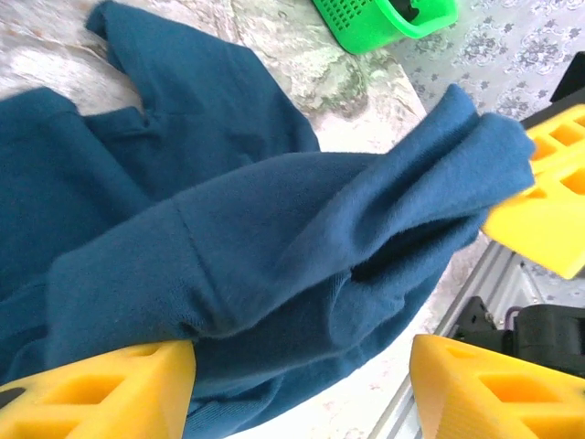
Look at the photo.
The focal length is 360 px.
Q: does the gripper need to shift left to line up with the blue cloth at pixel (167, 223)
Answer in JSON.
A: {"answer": true}
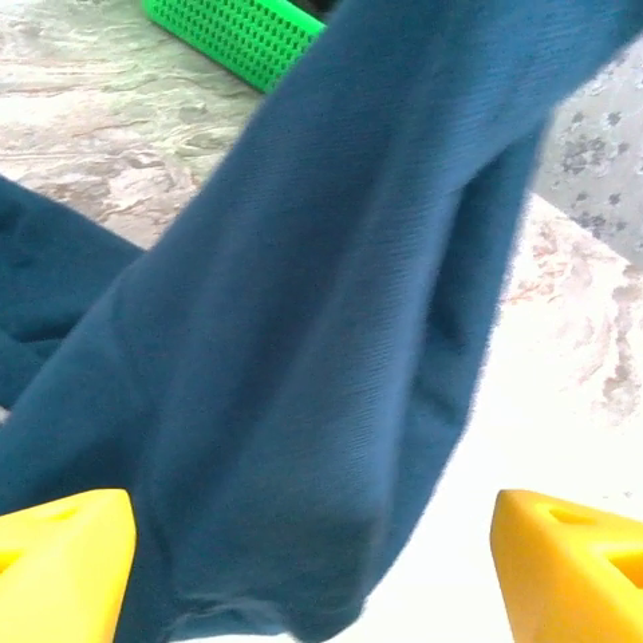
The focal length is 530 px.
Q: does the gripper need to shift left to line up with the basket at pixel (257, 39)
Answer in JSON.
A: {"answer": true}
